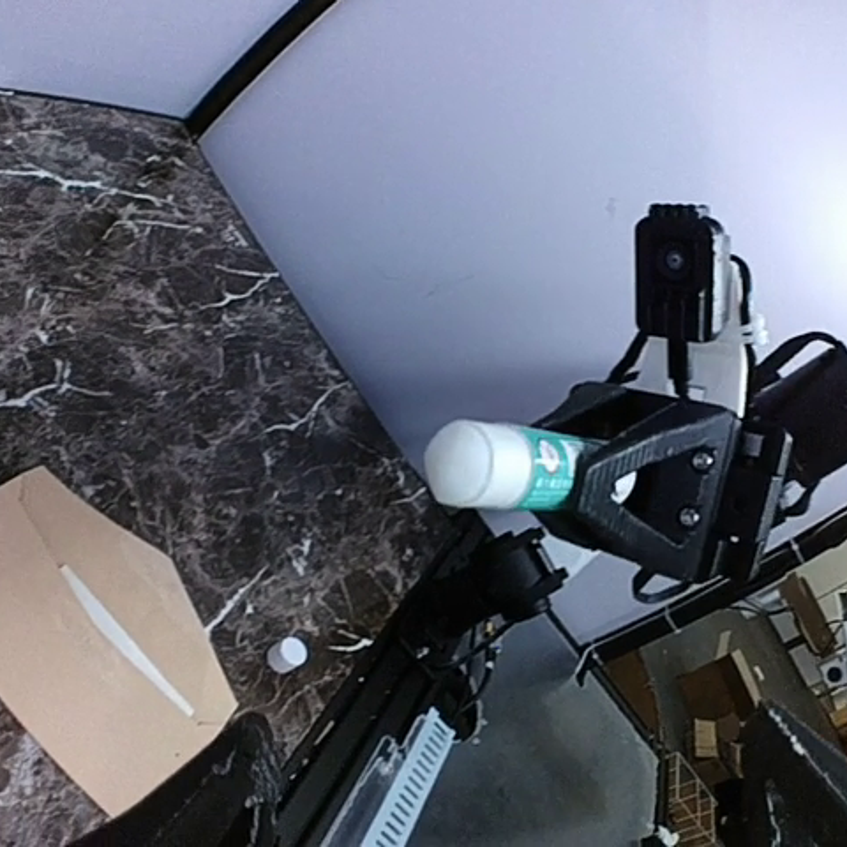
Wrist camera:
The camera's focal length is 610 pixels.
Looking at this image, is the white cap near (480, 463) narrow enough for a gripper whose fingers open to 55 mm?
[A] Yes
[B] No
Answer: A
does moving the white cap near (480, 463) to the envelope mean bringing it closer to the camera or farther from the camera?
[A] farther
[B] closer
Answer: A
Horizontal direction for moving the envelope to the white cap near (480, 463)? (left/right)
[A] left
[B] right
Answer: B
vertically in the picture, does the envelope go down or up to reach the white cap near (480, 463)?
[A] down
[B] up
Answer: B
